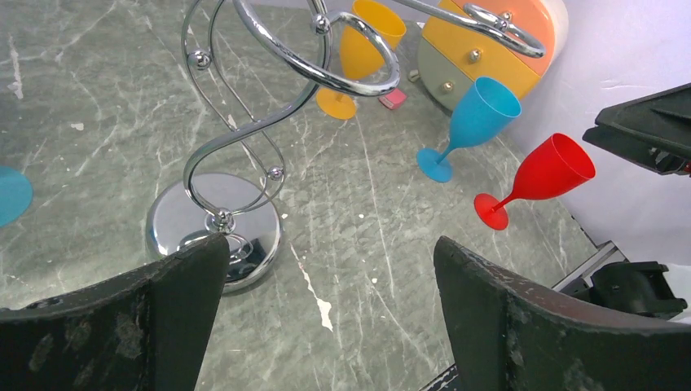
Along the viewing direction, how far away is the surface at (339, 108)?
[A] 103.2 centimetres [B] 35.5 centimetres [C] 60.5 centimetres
C
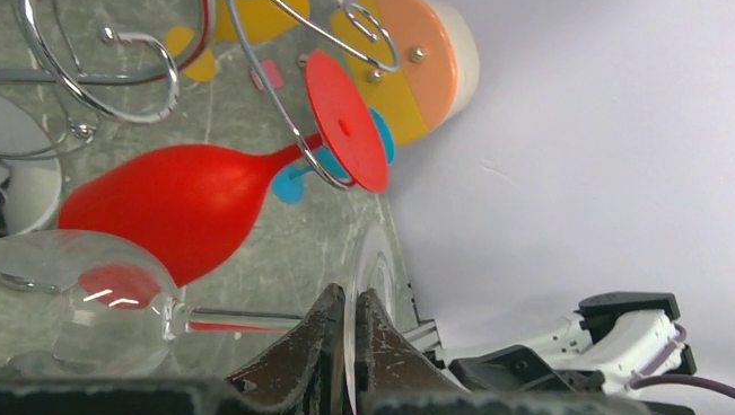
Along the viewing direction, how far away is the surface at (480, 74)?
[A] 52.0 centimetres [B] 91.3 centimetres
B
